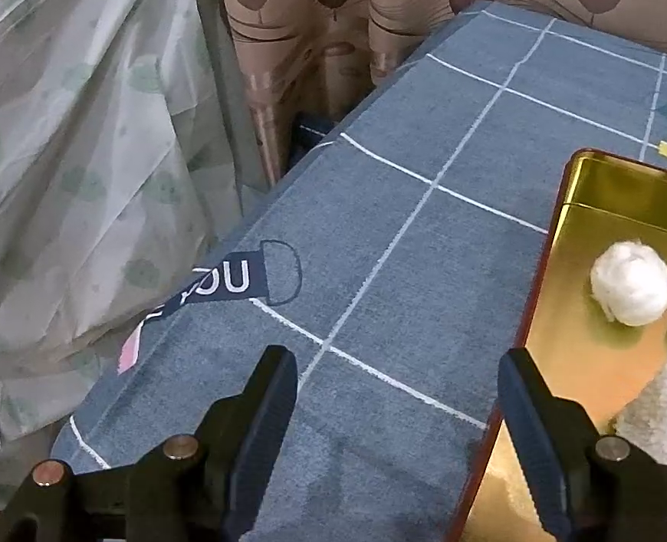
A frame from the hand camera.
1. Which is more close to camera, pixel (x=271, y=179) or pixel (x=549, y=24)? Reply in plain English.
I'd say pixel (x=549, y=24).
2. which one is more distant pixel (x=106, y=192) or pixel (x=464, y=17)
Reply in plain English.
Probably pixel (x=106, y=192).
3. Tell me the distance between the camera and pixel (x=370, y=260). Reply in plain English.
Roughly 26.9 centimeters.
4. Measured from the camera, is pixel (x=446, y=505) farther than pixel (x=91, y=191)? True or false?
false
5. How far are pixel (x=271, y=179) and pixel (x=549, y=24) from each other? Reply in plain English.
Somewhere around 48.5 centimeters.
6. Could you work out the distance between pixel (x=91, y=191) and pixel (x=370, y=260)? Reply in plain English.
roughly 47.5 centimeters
